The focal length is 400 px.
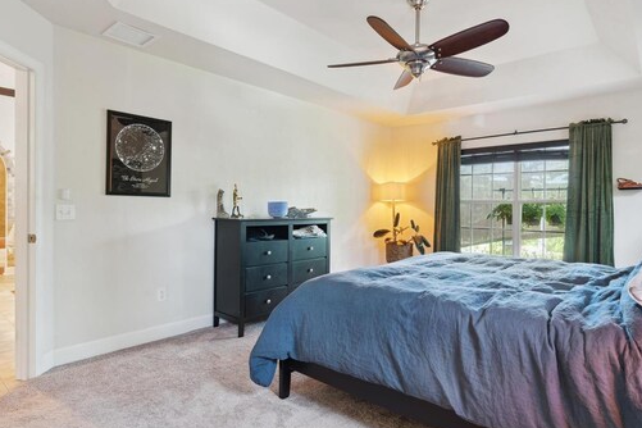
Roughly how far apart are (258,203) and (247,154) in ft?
1.72

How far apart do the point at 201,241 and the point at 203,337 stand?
88cm

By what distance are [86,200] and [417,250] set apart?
4158 millimetres

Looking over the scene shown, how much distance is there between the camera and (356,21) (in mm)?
3495

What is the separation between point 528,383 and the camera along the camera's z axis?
147 centimetres

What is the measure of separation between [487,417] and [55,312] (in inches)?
115

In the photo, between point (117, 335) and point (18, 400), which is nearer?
point (18, 400)

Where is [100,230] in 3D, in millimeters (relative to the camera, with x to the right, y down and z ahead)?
(-1718, 126, 3181)

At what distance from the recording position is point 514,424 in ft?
4.90

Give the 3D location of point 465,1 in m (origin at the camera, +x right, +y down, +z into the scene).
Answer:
(1.16, -1.68, 3.10)

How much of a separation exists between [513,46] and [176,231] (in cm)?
369

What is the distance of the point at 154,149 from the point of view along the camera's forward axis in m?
3.46

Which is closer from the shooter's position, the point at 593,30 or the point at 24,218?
the point at 24,218

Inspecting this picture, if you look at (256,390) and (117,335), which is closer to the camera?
(256,390)

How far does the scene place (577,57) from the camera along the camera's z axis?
12.4 ft

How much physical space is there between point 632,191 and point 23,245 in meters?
5.42

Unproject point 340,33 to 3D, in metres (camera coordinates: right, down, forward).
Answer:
(0.19, -1.71, 3.77)

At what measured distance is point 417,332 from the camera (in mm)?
1787

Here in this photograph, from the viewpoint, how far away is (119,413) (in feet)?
7.28

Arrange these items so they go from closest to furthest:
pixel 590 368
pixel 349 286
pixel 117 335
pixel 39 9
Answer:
pixel 590 368 < pixel 349 286 < pixel 39 9 < pixel 117 335

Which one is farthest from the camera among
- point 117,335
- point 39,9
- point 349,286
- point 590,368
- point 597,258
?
point 597,258

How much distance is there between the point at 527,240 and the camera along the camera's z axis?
4.73 metres

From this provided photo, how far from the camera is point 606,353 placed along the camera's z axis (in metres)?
1.33
